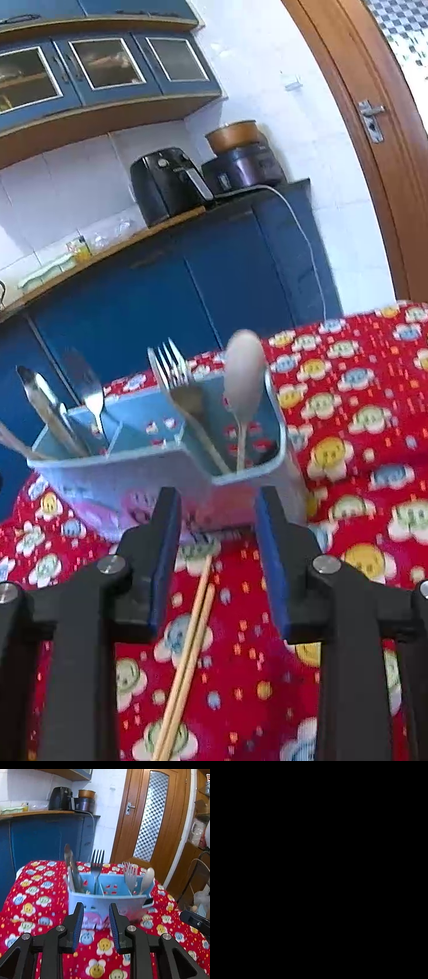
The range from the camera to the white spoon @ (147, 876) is 26.0 cm.
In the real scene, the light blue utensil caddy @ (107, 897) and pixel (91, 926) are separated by 9.3 cm, point to point.
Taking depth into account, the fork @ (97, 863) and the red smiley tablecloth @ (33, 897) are 20.5 cm apart.
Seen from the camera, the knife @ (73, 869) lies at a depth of 21.0 cm.
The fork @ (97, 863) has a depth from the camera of 22.8 cm.
